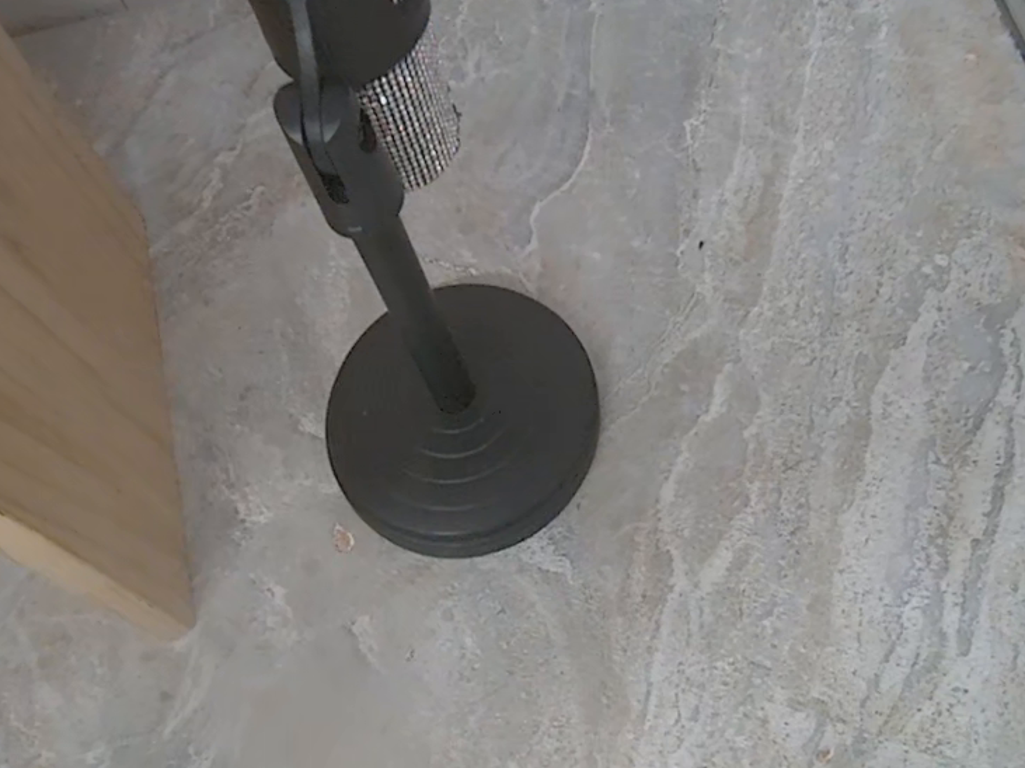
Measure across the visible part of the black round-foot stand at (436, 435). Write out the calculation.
Physical size ≈ 11.1 cm
Edges: (338, 483), (589, 361)
Apparent size = sqrt((589 - 338)^2 + (483 - 361)^2) = 279 px
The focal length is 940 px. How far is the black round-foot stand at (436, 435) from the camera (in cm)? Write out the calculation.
Distance from the camera = focal length * physical size / apparent size = 940 * 11.1 / 279 = 37.4 cm
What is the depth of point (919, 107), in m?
0.434
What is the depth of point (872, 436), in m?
0.379
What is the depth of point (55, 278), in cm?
33.7
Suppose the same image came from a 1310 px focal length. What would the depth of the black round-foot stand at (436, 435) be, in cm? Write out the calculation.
Distance from the camera = focal length * physical size / apparent size = 1310 * 11.1 / 279 = 52.1 cm
